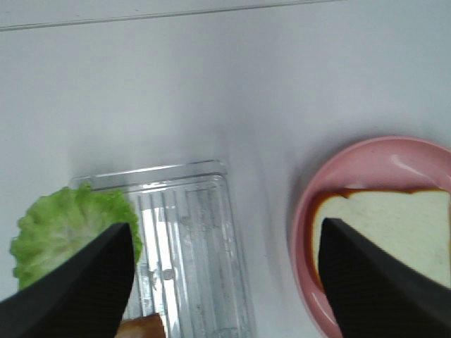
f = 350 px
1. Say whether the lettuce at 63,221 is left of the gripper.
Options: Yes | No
Yes
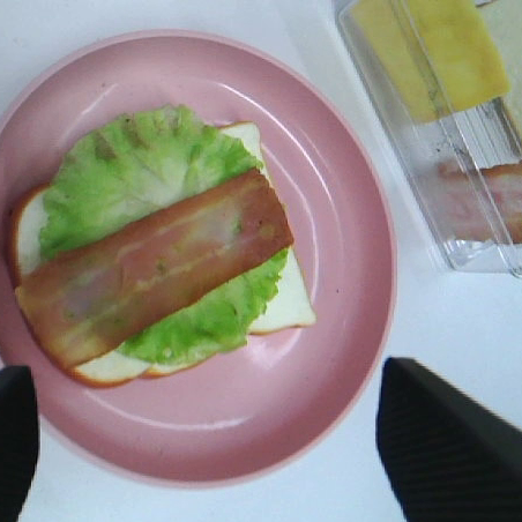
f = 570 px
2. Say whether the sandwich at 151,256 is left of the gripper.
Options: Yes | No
Yes
